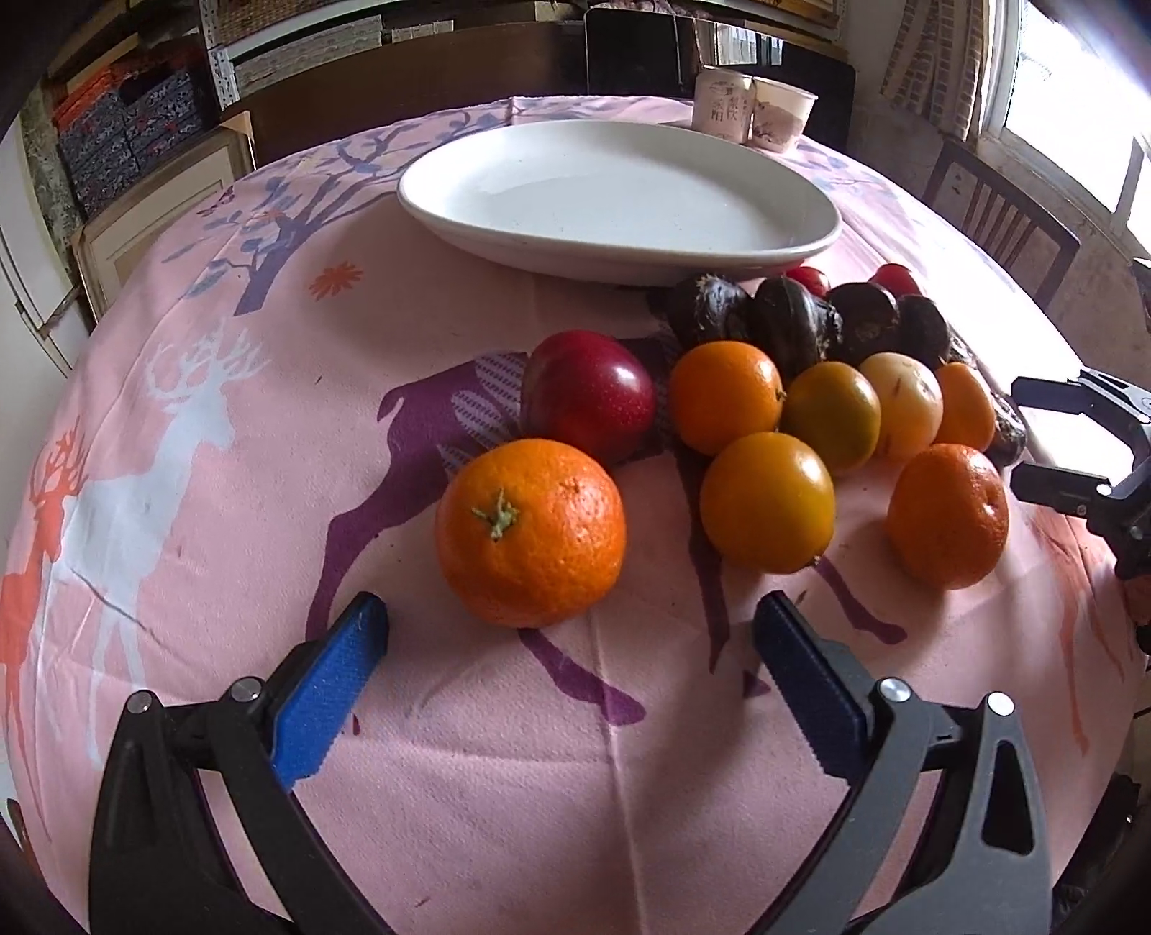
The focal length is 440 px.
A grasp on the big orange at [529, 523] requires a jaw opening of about 4.3 centimetres.
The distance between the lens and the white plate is 23.2 centimetres.
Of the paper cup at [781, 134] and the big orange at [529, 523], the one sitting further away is the paper cup.
